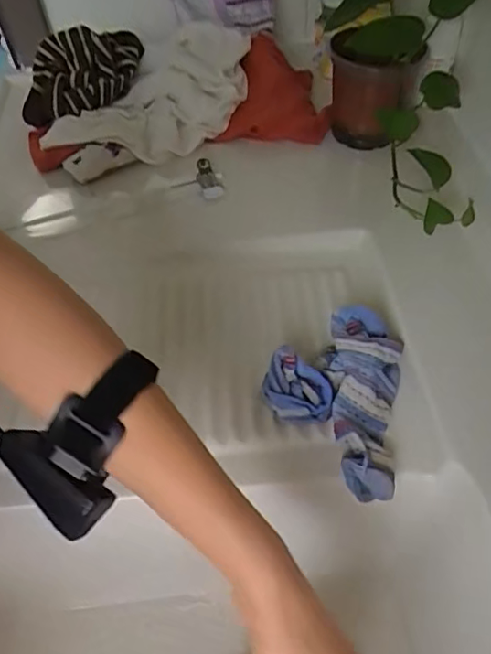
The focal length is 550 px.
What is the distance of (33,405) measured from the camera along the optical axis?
0.284 meters

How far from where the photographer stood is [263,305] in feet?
1.868

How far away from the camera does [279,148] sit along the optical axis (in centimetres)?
73.6

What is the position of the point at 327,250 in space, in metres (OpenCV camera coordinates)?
(0.094, -0.088, 0.624)

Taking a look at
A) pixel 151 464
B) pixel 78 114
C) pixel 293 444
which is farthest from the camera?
pixel 78 114

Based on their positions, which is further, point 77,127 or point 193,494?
point 77,127

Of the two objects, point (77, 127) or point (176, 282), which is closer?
point (176, 282)

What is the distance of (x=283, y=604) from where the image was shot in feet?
0.894

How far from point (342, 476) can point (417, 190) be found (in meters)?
0.330

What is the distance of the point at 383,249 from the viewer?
62.5 cm

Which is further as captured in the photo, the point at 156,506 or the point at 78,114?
the point at 78,114

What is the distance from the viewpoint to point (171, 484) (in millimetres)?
282

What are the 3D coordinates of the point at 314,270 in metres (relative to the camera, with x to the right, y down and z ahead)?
(0.075, -0.062, 0.595)

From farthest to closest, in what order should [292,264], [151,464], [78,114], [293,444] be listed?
[78,114] → [292,264] → [293,444] → [151,464]

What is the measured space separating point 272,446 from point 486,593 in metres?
0.210

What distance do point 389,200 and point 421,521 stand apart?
1.115 feet

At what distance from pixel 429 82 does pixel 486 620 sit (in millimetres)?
487

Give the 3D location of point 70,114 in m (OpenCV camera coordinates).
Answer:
(-0.220, -0.267, 0.691)

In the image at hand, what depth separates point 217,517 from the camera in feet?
0.910

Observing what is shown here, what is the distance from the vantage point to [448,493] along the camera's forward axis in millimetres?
430

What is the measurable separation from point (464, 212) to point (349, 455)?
296mm

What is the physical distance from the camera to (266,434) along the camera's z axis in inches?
17.89

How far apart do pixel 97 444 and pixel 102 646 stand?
324 millimetres
